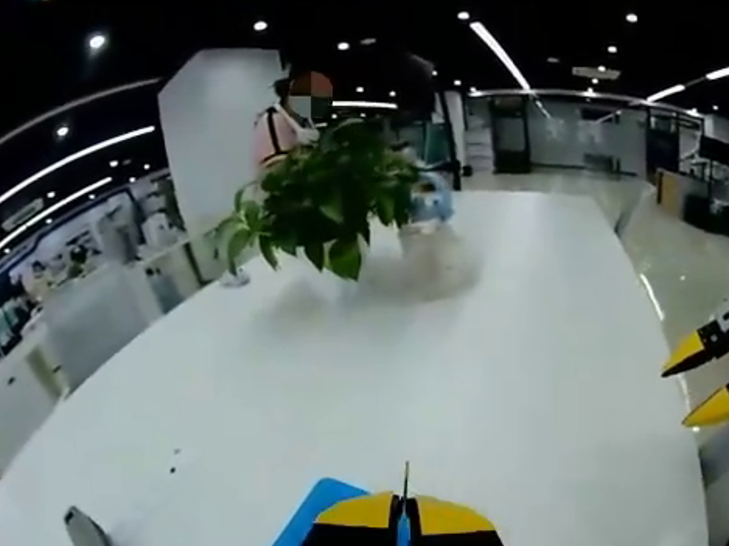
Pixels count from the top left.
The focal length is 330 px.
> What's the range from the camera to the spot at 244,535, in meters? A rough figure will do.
approx. 0.23 meters
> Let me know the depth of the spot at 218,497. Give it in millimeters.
approx. 276 millimeters
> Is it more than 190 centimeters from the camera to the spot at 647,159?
yep
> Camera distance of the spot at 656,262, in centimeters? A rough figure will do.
approx. 218 centimeters
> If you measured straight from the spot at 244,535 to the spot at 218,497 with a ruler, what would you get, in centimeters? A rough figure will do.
approx. 7 centimeters
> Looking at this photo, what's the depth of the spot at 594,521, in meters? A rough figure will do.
approx. 0.16 meters
